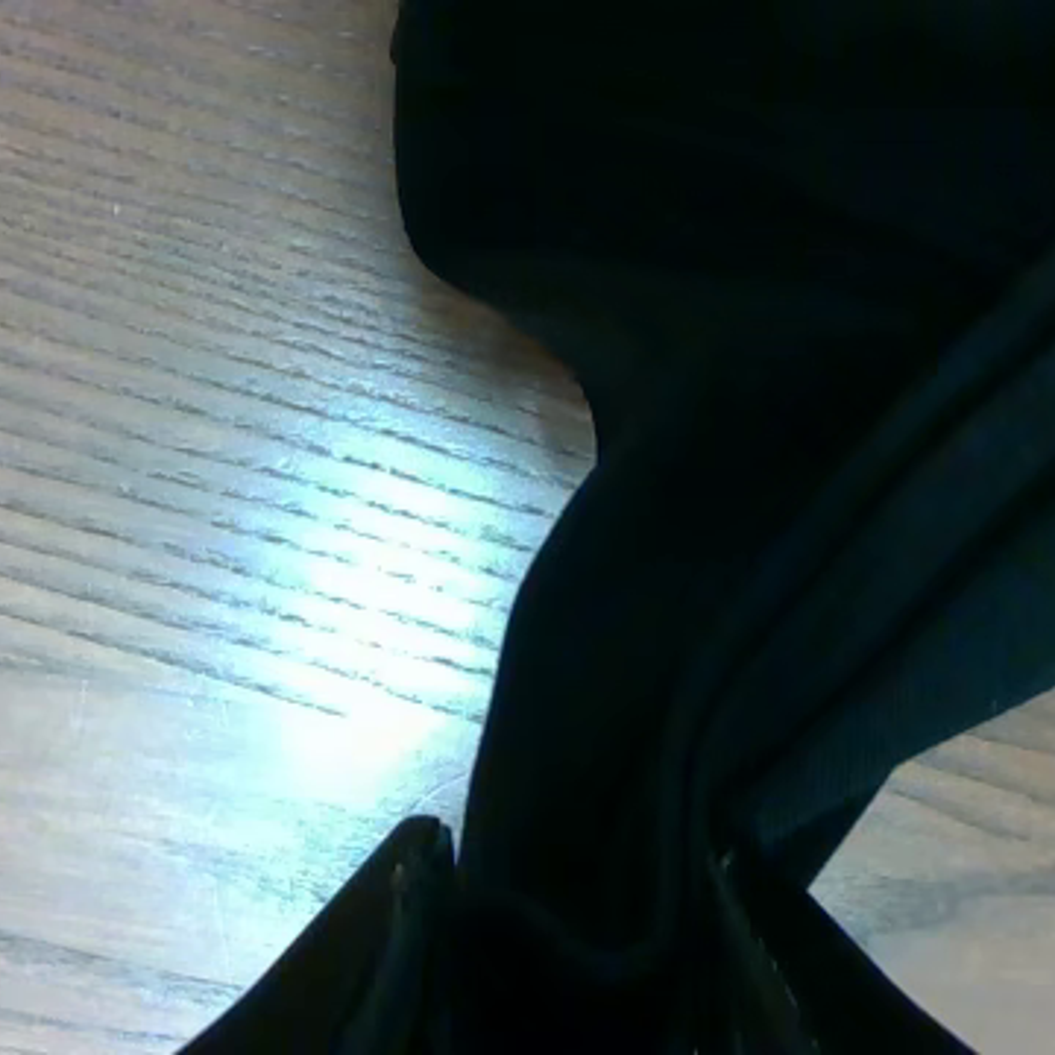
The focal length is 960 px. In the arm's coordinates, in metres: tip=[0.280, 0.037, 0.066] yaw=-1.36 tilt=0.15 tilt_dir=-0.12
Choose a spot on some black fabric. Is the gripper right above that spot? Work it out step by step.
Black fabric: pixel (983, 274)
Spot straight below the gripper: (544, 582)
Offset right in the image ≈ 0.068 m
Offset up in the image ≈ 0.054 m
Image right, in the arm's axes = (cos(yaw), sin(yaw)) = (cos(-1.36), sin(-1.36)) = (0.209, -0.978)
Image up, in the arm's axes = (-sin(yaw), cos(yaw)) = (0.978, 0.209)
Move = offset right × image right + offset up × image up = 0.068 × (0.209, -0.978) + 0.054 × (0.978, 0.209) = (0.067, -0.055) m
Target = tip + move = (0.280, 0.037) + (0.067, -0.055) = (0.347, -0.018) m
Distance to move = √(0.067² + (-0.055)²) = 0.087 m
Lined up (within 0.02 m)? 0.087 ≥ 0.02, so no
